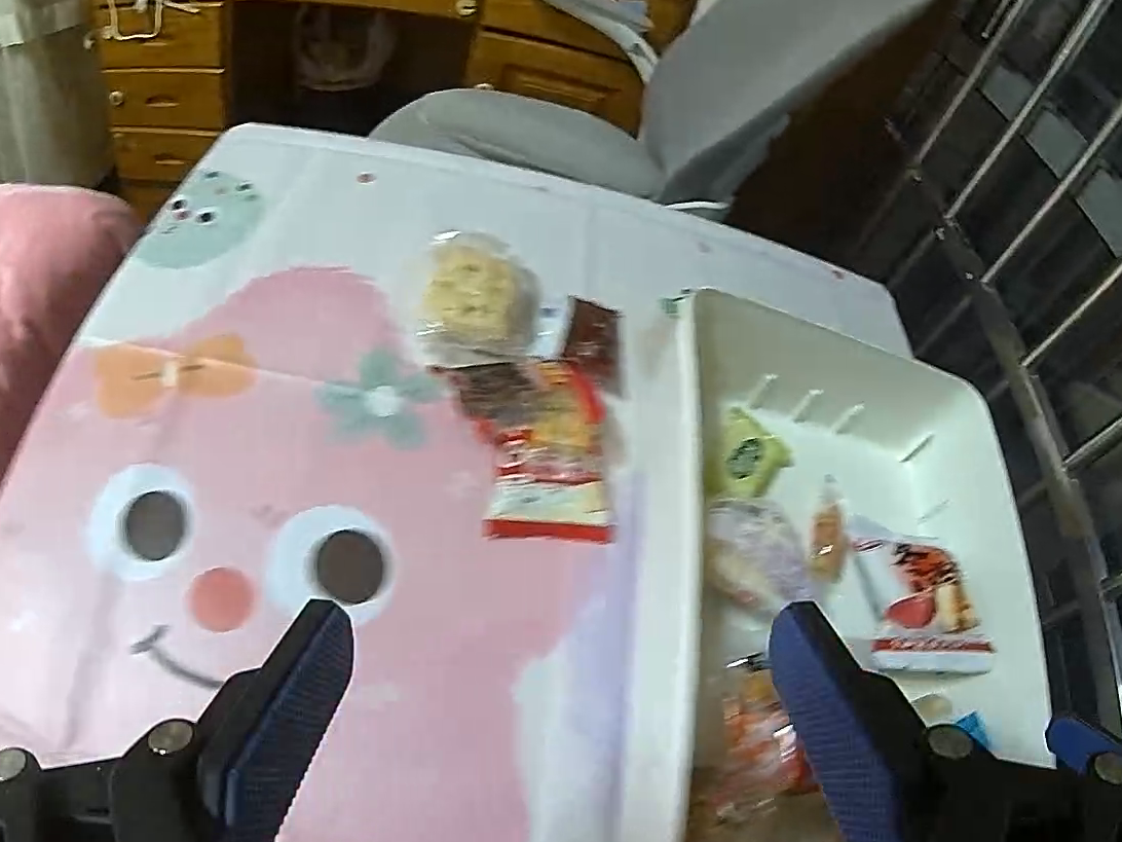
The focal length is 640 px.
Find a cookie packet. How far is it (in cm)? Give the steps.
Pixel: (475, 315)
Edge pixels: (421, 293), (535, 313)
Size in the image = √((535 - 421)² + (313 - 293)²) = 116 px
Actual size ≈ 7.6 cm
Depth = focal length × actual size / size in the image = 640 × 7.6 / 116 = 41.9 cm
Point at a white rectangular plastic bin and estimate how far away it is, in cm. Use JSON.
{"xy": [908, 445], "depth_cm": 44.3}
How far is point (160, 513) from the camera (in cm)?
29.7
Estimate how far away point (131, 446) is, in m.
0.311
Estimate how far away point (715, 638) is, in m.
0.329
